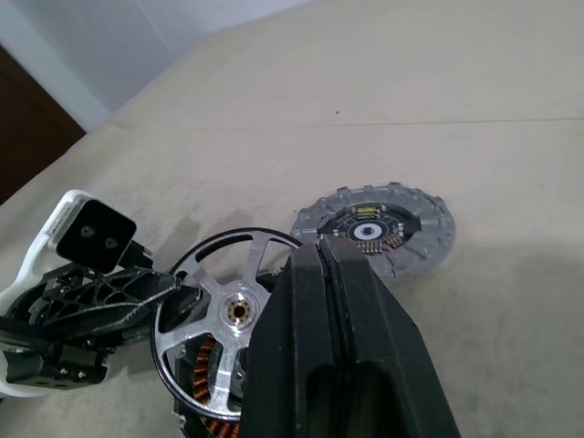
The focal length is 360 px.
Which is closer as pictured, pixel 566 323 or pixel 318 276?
pixel 318 276

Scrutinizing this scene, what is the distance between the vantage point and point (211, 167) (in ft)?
1.196

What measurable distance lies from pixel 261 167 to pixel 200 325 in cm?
19.6

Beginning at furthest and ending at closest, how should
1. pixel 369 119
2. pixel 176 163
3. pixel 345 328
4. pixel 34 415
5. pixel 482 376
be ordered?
1. pixel 176 163
2. pixel 369 119
3. pixel 34 415
4. pixel 482 376
5. pixel 345 328

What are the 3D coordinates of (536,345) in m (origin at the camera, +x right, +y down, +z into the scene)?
(0.098, 0.049, 0.141)

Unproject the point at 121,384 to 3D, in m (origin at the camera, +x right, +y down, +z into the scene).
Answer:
(-0.102, 0.098, 0.214)

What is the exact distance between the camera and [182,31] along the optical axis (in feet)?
2.946

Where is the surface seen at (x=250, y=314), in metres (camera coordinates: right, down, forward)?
(-0.015, 0.036, 0.139)

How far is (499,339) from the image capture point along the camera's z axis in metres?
0.147

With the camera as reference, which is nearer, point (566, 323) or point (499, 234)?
point (566, 323)

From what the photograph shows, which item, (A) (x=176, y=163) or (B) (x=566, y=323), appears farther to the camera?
(A) (x=176, y=163)

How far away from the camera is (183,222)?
0.317 meters

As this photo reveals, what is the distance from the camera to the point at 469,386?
14.0 cm

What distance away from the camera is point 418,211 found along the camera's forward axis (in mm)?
198

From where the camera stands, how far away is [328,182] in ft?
0.880

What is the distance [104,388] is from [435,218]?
0.725 ft

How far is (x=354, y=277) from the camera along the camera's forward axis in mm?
72

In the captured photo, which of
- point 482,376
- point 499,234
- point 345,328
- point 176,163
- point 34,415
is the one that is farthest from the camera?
point 176,163

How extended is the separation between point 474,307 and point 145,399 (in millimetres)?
180

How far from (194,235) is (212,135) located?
16.8cm

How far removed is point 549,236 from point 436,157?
0.088 metres

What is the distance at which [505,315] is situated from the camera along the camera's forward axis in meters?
0.153

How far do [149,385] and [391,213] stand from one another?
6.75 inches
